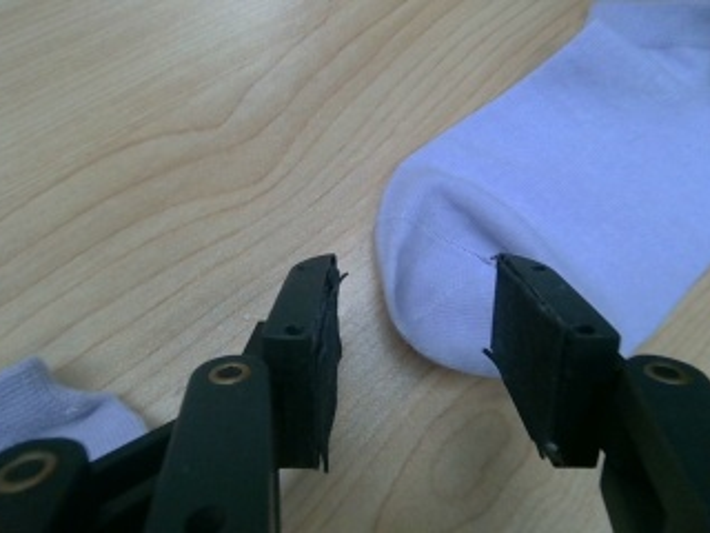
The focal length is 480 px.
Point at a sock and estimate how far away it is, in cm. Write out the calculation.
Pixel: (609, 172)
Edge pixels: (518, 85), (693, 280)
Size in the image = sqrt((693 - 518)**2 + (280 - 85)**2) = 262 px
True size ~ 8.2 cm
Depth = focal length * true size / size in the image = 480 * 8.2 / 262 = 15.0 cm
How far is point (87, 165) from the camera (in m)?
0.14
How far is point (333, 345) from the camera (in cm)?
9.2
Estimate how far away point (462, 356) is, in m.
0.12
